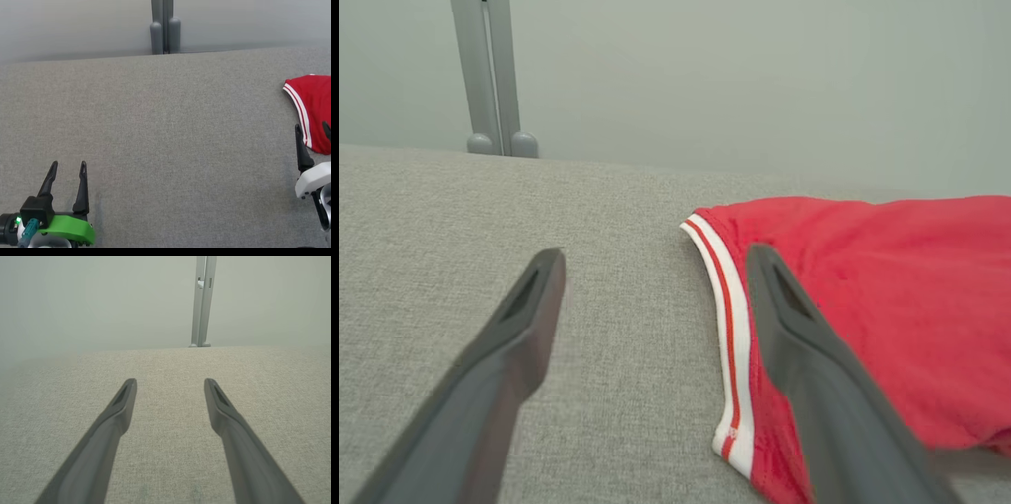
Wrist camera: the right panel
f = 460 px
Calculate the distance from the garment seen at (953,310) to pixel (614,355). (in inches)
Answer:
Somewhere around 6.0 inches.
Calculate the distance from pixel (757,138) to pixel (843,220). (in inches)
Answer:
Somewhere around 18.8 inches.
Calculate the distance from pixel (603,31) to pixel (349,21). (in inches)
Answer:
Somewhere around 13.7 inches.
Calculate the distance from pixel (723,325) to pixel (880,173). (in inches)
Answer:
Somewhere around 24.4 inches.
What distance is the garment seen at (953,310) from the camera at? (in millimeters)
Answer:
That's 206 millimeters.
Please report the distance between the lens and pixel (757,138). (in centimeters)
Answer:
Pixel (757,138) sits about 70.3 centimeters away.
